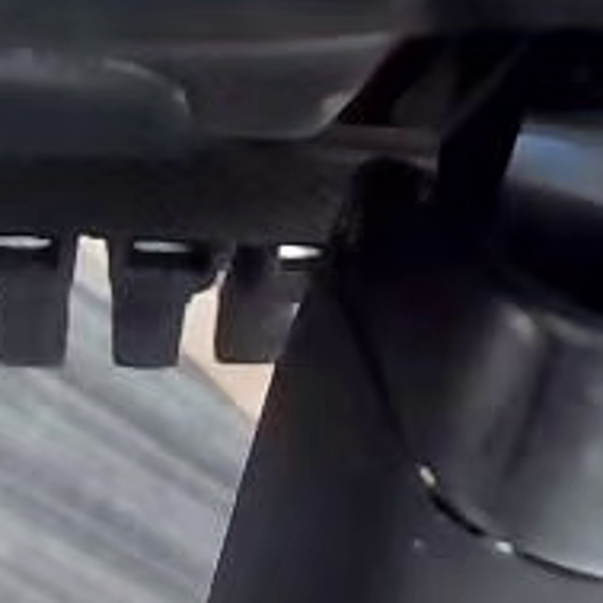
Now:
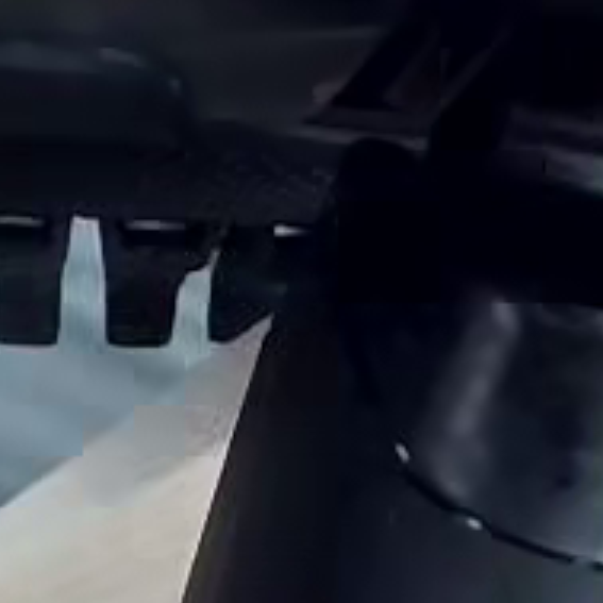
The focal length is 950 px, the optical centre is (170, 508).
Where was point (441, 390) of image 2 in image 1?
on the gripper
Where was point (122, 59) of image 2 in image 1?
on the gripper
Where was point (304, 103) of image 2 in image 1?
on the gripper
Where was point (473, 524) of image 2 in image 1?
on the gripper
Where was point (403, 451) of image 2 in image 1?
on the gripper
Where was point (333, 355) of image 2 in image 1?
on the gripper
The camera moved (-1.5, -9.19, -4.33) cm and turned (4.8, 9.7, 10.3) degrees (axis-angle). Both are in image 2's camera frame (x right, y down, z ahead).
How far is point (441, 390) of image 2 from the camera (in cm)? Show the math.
Same point in image 1: it moves with the camera, so can't triangulate
Depth: about 4.3 cm
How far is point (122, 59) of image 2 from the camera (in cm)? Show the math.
Same point in image 1: it moves with the camera, so can't triangulate
Depth: about 5.3 cm
